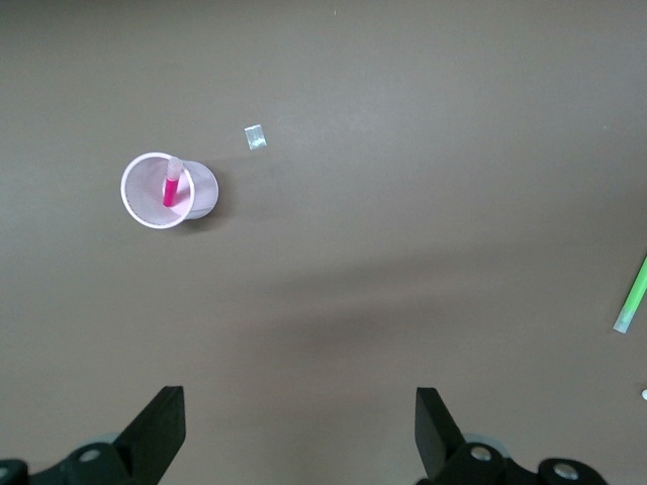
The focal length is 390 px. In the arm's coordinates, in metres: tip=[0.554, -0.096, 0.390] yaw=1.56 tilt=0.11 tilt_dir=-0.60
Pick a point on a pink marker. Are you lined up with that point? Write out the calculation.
Pink marker: pixel (174, 171)
Spot straight below the gripper: (337, 239)
Gap right in the image ≈ -0.184 m
Gap up in the image ≈ 0.099 m
Image right, in the arm's axes = (cos(yaw), sin(yaw)) = (cos(1.56), sin(1.56)) = (0.011, 1.000)
Image up, in the arm's axes = (-sin(yaw), cos(yaw)) = (-1.000, 0.011)
Move = gap right × image right + gap up × image up = -0.184 × (0.011, 1.000) + 0.099 × (-1.000, 0.011) = (-0.101, -0.183) m
Target = tip + move = (0.554, -0.096) + (-0.101, -0.183) = (0.453, -0.279) m
Distance to move = √((-0.101)² + (-0.183)²) = 0.209 m
Lined up (within 0.02 m)? 0.209 ≥ 0.02, so no
